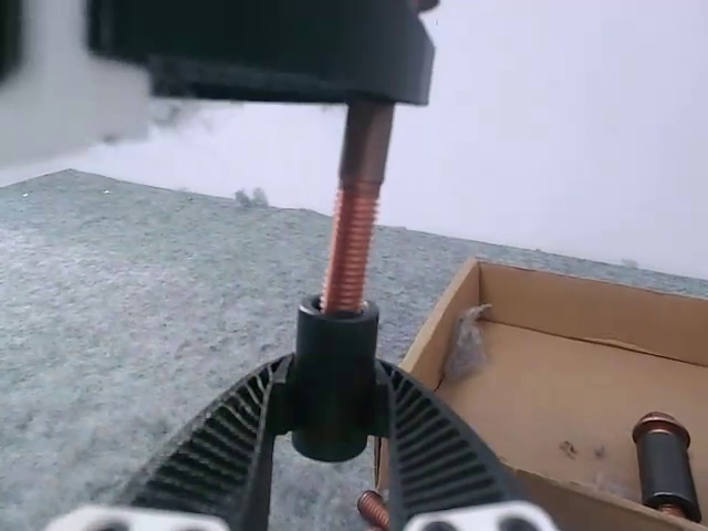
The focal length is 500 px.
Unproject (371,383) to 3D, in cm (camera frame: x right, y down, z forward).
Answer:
(0.5, 2.8, 11.6)

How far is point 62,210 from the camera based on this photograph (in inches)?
21.76

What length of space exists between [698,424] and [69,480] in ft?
0.986

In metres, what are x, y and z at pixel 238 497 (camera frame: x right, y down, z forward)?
(-0.018, 0.038, 0.081)

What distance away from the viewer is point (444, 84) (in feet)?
1.412

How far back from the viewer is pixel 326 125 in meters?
0.499

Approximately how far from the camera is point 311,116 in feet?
1.646

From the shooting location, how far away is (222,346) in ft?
1.020

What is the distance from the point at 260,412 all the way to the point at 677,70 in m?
0.387

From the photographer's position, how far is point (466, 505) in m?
0.079

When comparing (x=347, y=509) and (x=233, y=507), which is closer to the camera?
(x=233, y=507)

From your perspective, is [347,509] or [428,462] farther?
[347,509]

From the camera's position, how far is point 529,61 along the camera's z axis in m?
0.393

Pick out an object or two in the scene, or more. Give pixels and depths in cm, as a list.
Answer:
- black sleeve [334,377]: 11.1 cm

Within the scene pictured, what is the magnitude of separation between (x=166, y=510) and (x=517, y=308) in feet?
0.910

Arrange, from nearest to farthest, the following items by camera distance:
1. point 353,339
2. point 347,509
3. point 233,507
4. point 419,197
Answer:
point 233,507
point 353,339
point 347,509
point 419,197

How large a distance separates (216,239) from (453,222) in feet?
0.733

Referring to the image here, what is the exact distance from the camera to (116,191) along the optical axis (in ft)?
1.999
